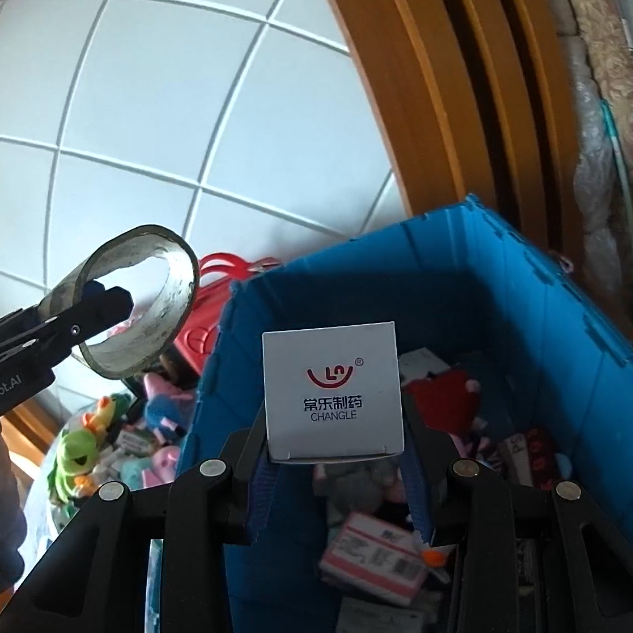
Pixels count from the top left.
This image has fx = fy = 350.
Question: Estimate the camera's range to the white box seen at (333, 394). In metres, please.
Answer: The depth is 0.09m.

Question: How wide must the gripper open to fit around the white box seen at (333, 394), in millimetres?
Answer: About 36mm.

